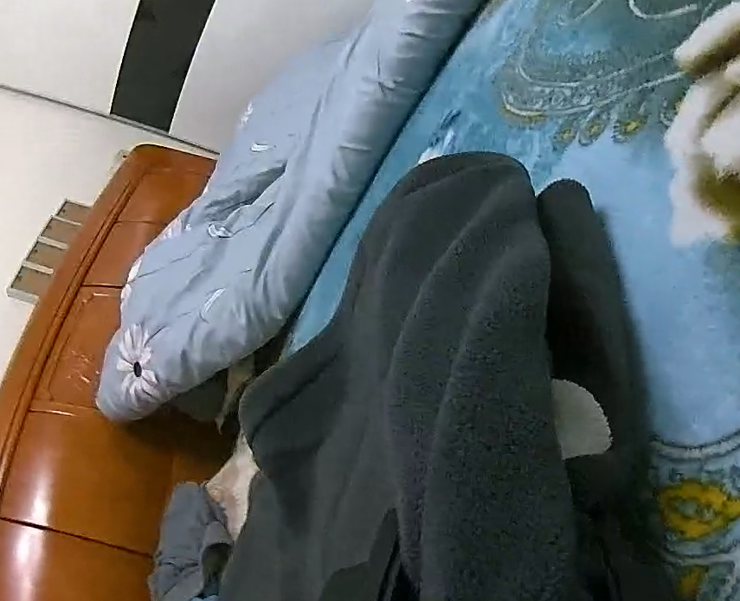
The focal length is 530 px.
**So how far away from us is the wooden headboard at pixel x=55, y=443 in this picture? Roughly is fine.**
102 cm

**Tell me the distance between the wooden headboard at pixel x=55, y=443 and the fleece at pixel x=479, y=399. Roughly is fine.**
122 cm

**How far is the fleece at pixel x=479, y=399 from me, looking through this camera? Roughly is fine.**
10 cm

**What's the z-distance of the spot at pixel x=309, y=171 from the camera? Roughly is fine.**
76 cm

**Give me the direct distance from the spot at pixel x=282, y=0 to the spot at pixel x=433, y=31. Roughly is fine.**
139 cm

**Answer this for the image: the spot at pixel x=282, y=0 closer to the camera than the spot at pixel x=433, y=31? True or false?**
false

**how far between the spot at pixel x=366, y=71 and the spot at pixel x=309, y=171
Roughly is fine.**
20 cm

